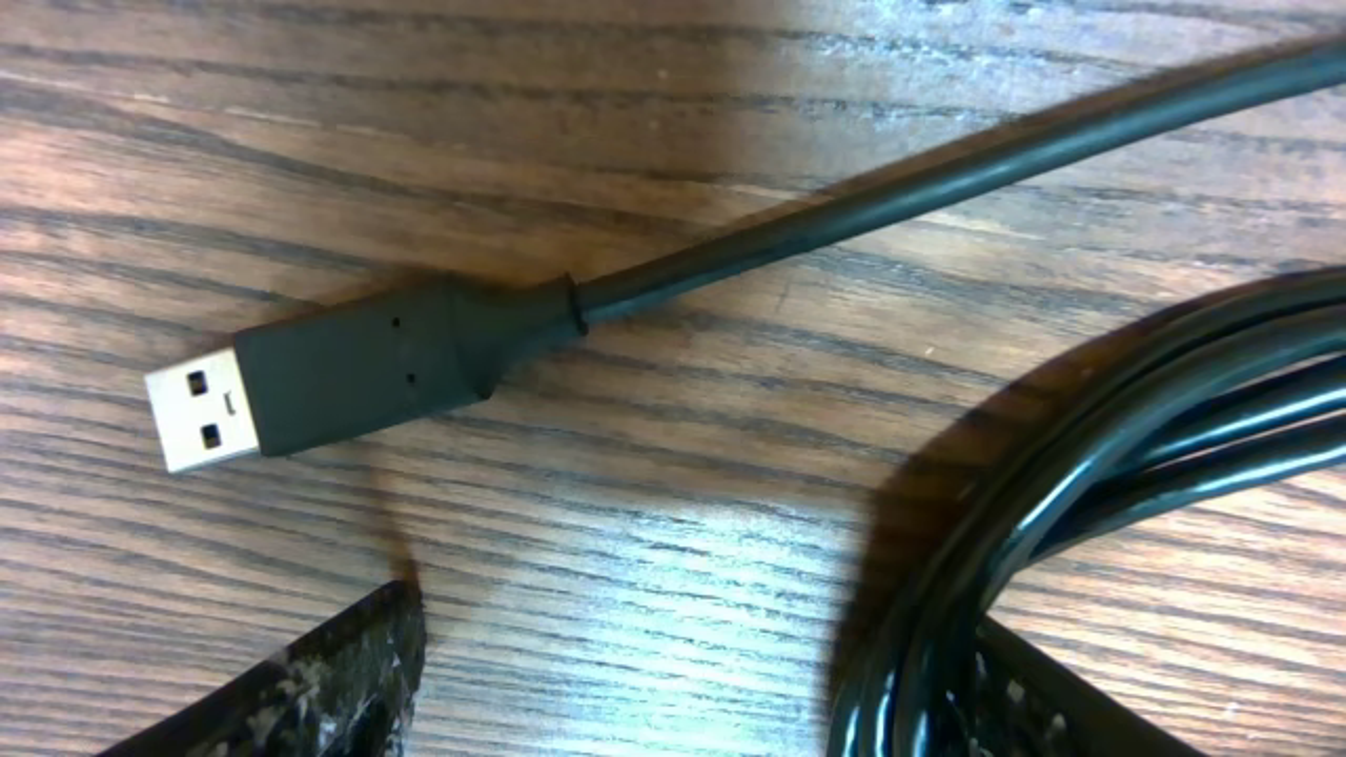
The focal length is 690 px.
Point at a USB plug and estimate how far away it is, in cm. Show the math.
Location: (198, 398)
Edge pixels: (188, 363), (214, 460)
Size in the image = sqrt((214 - 188)^2 + (460 - 363)^2) = 100 px
Actual size ≈ 1.2 cm
Distance from the camera = focal length * actual size / size in the image = 690 * 1.2 / 100 = 8.3 cm
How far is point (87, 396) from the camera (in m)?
0.08
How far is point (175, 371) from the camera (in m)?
0.08
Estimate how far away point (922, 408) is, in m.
0.08
